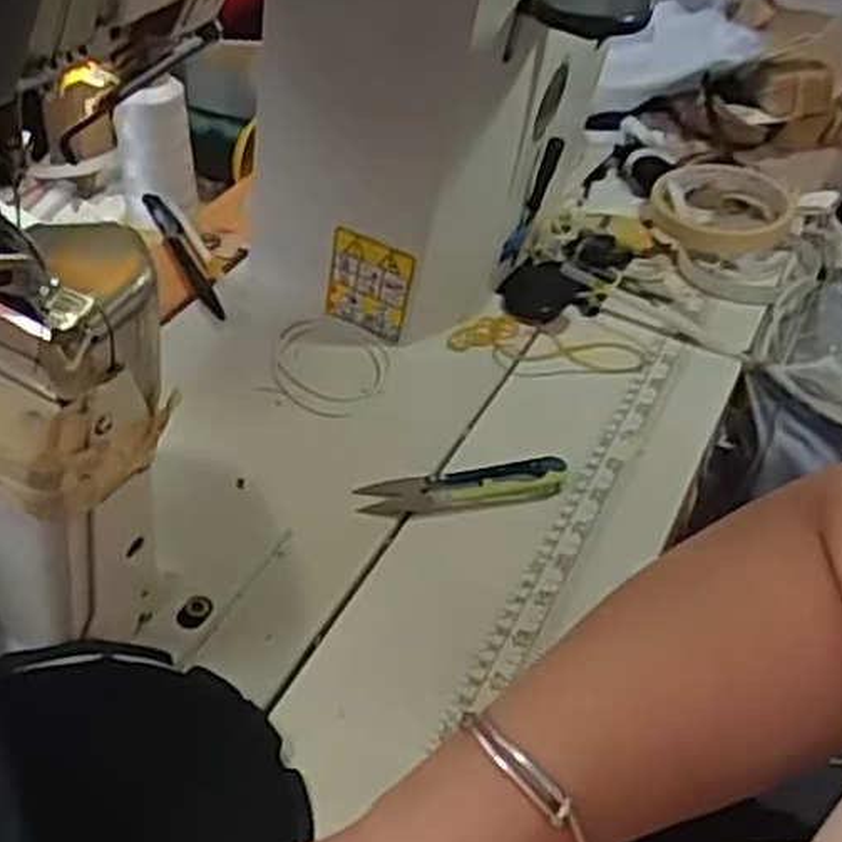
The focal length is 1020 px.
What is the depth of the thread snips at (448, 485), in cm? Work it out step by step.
Opposite edges: (360, 508), (567, 477)
Actual size ~ 10.4 cm
Size in the image = sqrt((567 - 360)**2 + (508 - 477)**2) = 209 px
Depth = focal length * actual size / size in the image = 1020 * 10.4 / 209 = 50.8 cm
